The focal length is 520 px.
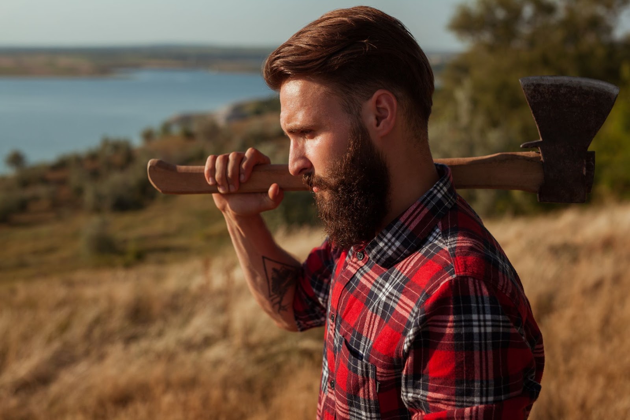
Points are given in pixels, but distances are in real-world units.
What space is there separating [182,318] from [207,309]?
227mm

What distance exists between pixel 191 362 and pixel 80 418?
2.66ft

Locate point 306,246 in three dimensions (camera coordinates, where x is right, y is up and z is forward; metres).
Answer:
(-0.13, -0.56, 8.06)

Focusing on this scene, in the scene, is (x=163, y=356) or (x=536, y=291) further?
(x=536, y=291)

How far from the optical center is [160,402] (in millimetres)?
3340

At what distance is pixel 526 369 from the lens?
1222 mm

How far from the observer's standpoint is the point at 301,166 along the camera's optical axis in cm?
146

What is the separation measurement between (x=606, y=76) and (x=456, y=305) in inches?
1123

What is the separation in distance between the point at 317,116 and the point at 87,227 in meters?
22.5

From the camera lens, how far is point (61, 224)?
88.9 feet

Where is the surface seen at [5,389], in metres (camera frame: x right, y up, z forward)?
(-2.06, -1.20, 3.46)

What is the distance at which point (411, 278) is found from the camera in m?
1.29

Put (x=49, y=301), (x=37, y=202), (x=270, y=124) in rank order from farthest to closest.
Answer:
1. (x=270, y=124)
2. (x=37, y=202)
3. (x=49, y=301)

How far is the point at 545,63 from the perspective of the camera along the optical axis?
80.8 feet

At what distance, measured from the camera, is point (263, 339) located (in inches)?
164

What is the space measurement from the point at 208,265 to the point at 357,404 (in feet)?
12.6

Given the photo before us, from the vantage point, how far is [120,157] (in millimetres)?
41906

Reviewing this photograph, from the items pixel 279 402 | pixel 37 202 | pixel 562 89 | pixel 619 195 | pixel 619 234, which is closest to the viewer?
pixel 562 89

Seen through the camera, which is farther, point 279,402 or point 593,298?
point 593,298

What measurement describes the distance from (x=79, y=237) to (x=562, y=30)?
2525 cm

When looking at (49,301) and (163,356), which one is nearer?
(163,356)

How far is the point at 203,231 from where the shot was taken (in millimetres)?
23531

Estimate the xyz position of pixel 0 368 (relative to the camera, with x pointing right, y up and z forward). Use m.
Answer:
(-2.24, -1.13, 3.70)
